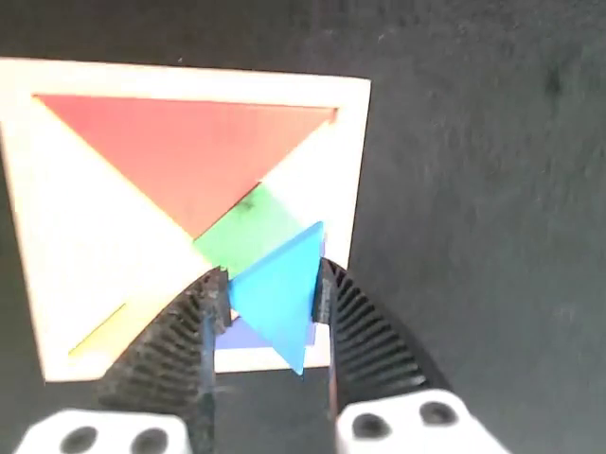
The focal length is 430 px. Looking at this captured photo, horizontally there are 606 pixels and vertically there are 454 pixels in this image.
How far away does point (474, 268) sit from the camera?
20.4 centimetres

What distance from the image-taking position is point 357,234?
185 millimetres

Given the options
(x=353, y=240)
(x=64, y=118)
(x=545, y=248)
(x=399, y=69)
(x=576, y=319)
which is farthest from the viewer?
(x=576, y=319)

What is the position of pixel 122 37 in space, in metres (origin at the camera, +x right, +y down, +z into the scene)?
(-0.057, -0.060, 0.140)

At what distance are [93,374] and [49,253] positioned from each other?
5.7 centimetres

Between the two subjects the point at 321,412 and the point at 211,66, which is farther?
the point at 321,412

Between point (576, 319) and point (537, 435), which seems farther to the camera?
point (537, 435)

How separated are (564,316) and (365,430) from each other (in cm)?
20.0

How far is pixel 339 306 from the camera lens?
0.11m

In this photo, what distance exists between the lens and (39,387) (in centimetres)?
18.2

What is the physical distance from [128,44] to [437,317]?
6.97 inches

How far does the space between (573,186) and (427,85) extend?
9.0 centimetres

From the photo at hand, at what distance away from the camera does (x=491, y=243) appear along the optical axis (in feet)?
0.66

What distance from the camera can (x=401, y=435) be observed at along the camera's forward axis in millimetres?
73

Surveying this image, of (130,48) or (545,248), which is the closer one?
(130,48)

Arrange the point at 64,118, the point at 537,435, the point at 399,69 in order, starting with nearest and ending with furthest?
the point at 64,118
the point at 399,69
the point at 537,435

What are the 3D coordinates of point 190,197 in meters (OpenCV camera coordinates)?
(-0.039, -0.009, 0.158)

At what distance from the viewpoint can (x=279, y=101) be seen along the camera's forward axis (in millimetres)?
151

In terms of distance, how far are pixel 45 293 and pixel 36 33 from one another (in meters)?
0.09

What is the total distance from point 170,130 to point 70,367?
108mm

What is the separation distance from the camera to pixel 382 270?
195 millimetres

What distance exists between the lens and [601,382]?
25.6cm

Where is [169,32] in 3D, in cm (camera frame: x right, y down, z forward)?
(-4.2, -6.2, 14.2)
